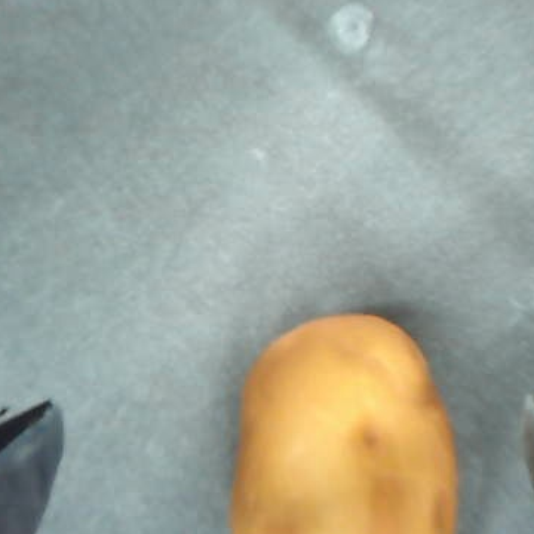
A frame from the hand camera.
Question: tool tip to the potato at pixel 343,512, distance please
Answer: About 0.041 metres

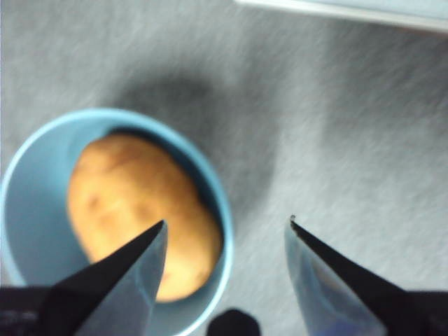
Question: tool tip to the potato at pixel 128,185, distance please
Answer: About 0.054 metres

